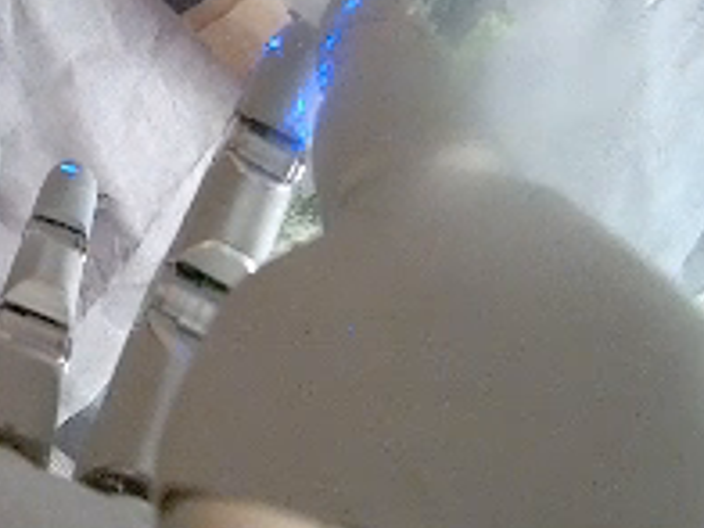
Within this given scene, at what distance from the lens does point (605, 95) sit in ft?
2.09

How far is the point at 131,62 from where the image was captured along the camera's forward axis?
521 millimetres

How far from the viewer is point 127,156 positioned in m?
0.54

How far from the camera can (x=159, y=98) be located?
1.773 feet

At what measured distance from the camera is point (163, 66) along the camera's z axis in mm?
534

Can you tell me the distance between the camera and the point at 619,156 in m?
0.67

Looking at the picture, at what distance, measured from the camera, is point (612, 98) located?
25.25 inches

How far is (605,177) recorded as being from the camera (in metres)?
0.67

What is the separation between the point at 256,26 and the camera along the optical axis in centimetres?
53.3
